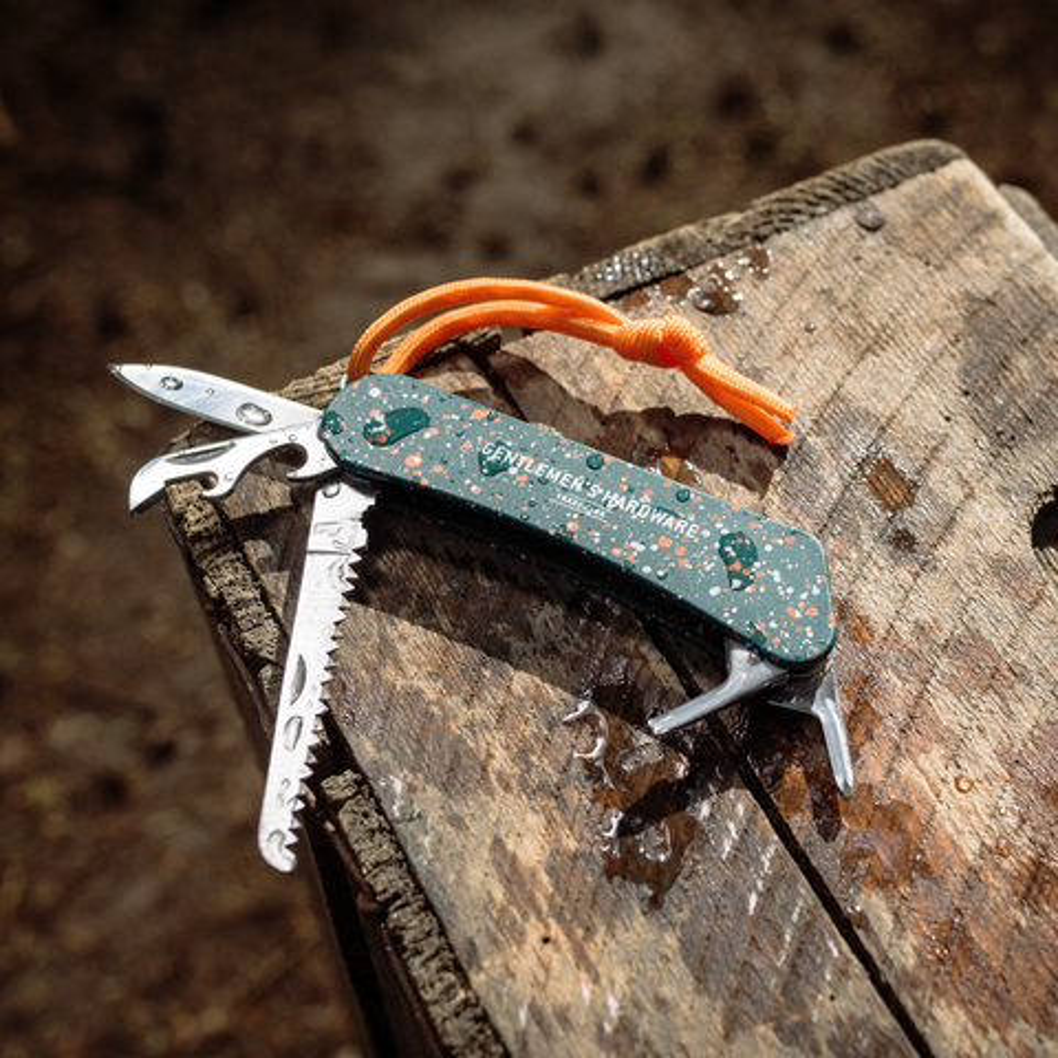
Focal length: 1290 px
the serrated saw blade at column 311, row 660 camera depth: 21.5 centimeters
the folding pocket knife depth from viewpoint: 22.3 centimeters
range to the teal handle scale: 22.2 centimeters
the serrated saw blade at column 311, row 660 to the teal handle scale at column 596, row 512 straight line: 5.4 centimeters
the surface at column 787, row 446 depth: 23.7 centimeters
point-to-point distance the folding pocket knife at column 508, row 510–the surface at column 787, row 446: 5.4 centimeters
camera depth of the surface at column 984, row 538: 22.8 centimeters
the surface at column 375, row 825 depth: 21.0 centimeters
